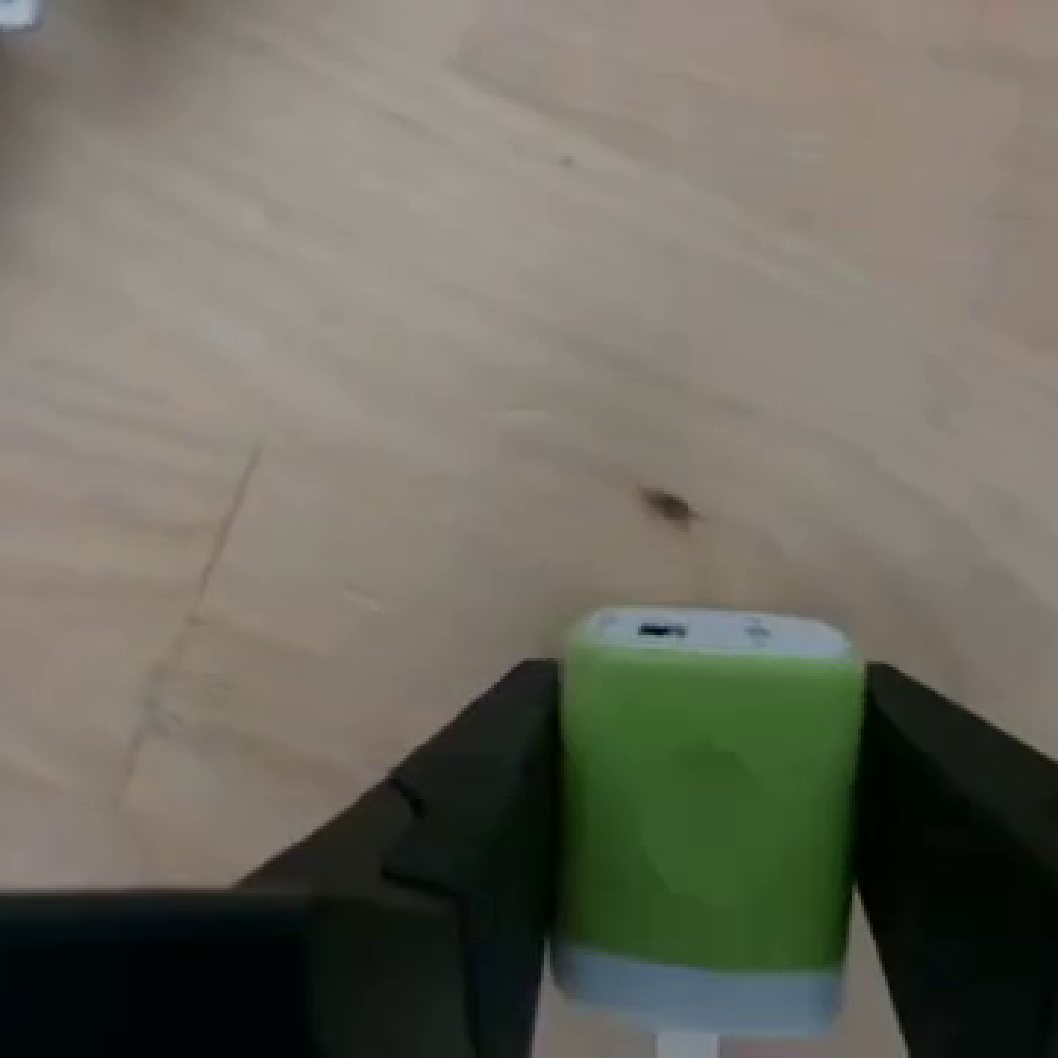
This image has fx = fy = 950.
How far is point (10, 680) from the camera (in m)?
0.114
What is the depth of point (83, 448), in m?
0.112
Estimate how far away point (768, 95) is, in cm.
11.4
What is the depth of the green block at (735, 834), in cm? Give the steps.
Real size ≈ 2.7 cm
Endpoints: (563, 828), (851, 839)
Size in the image = √((851 − 563)² + (839 − 828)²) = 288 px
Depth = focal length × real size ÷ size in the image = 950 × 2.7 ÷ 288 = 8.9 cm
